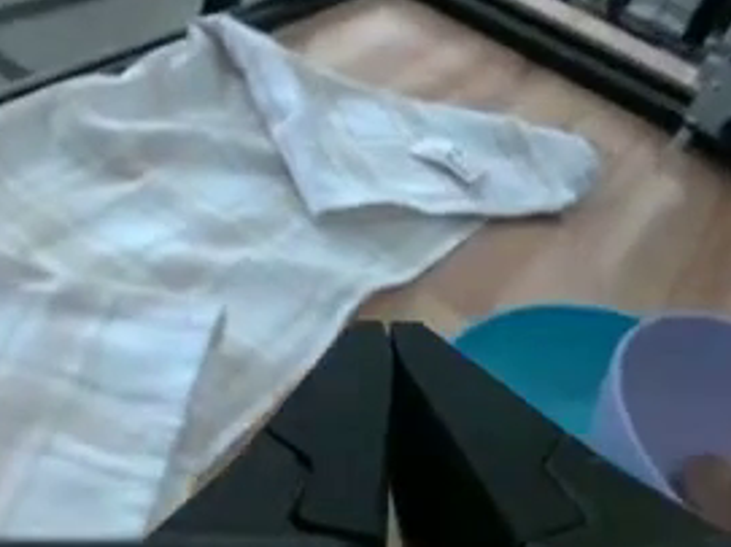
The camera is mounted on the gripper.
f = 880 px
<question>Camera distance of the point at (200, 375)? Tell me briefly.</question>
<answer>Somewhere near 38.3cm.</answer>
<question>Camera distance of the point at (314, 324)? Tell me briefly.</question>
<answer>Somewhere near 44.4cm.</answer>
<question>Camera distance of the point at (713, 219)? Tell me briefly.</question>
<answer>Somewhere near 67.6cm.</answer>
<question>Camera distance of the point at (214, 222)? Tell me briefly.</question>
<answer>Somewhere near 48.1cm.</answer>
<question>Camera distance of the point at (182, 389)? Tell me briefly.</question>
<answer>Somewhere near 37.3cm.</answer>
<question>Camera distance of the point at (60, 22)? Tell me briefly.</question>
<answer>Somewhere near 232.2cm.</answer>
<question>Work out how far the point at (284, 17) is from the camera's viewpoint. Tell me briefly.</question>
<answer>70.3cm, roughly.</answer>
